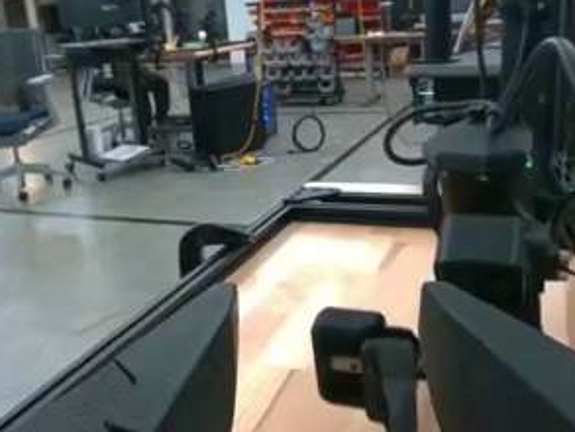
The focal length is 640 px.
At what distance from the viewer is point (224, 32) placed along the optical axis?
17.493ft

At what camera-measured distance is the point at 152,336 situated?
0.082 metres

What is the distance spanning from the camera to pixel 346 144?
5.005 meters

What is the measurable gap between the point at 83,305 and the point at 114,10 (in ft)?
7.468

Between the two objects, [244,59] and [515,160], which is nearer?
[515,160]

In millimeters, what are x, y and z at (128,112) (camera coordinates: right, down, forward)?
(-1338, -869, 5303)

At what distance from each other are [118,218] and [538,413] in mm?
3863

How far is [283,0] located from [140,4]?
4.654ft

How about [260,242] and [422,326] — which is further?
[260,242]

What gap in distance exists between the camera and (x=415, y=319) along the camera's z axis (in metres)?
0.540

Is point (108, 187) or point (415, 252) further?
point (108, 187)

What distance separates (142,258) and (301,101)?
9.456ft

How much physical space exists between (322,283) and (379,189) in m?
0.276

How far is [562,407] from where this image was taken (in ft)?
0.215

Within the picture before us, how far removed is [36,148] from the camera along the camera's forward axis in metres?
5.169

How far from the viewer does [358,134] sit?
17.296ft

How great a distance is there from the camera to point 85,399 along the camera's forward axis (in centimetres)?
6.5

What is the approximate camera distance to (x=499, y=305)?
34.3 cm

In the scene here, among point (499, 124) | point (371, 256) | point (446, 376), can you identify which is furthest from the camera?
point (371, 256)

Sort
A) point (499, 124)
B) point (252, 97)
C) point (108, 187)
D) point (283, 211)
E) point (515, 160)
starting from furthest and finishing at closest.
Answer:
point (252, 97)
point (108, 187)
point (283, 211)
point (499, 124)
point (515, 160)

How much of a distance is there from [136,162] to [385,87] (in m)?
2.369

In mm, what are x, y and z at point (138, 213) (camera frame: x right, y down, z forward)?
(-903, -20, 3837)

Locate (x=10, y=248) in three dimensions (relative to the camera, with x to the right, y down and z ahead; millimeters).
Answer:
(-1500, 174, 3420)
